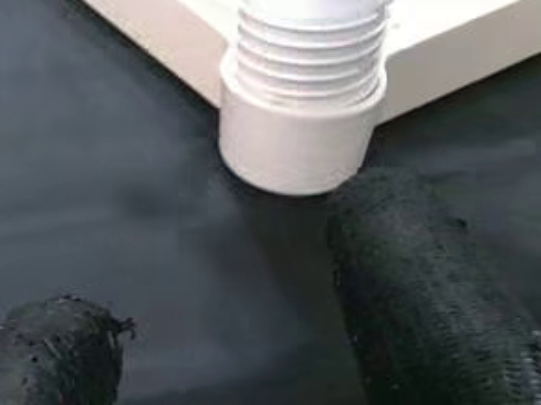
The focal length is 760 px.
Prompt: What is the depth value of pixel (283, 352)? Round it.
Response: 20 cm

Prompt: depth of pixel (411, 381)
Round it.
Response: 7 cm

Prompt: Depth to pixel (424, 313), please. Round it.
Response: 8 cm

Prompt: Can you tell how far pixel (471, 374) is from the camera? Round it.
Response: 7 cm

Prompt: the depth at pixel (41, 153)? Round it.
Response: 25 cm

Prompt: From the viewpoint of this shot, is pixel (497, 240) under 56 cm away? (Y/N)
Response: Y

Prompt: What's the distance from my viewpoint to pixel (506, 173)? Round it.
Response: 26 cm

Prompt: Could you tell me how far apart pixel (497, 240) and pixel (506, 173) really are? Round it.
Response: 3 cm

